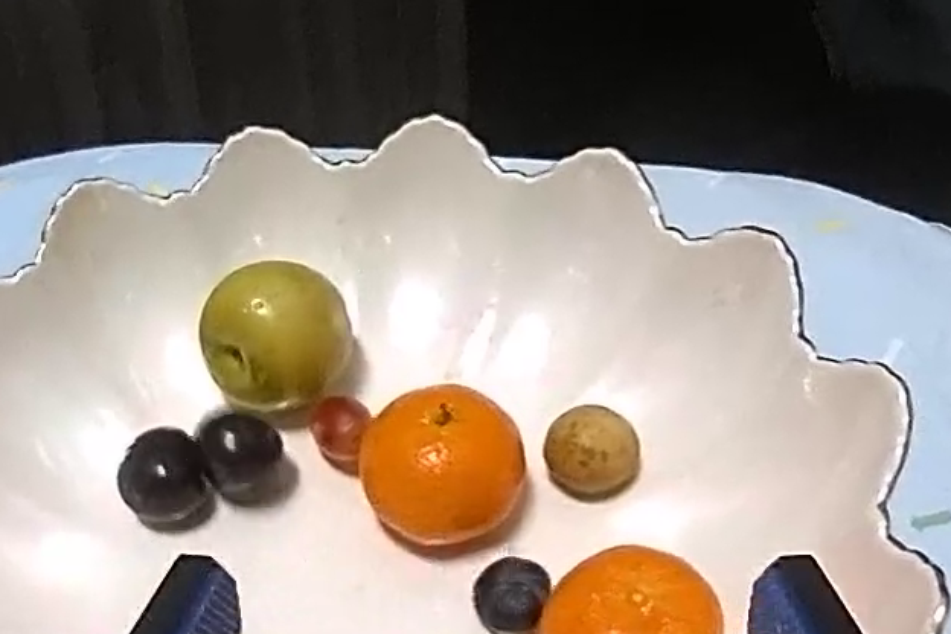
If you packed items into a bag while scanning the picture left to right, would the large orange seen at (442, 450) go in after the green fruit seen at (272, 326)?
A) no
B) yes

B)

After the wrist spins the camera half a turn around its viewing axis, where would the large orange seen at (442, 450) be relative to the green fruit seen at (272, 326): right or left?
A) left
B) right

A)

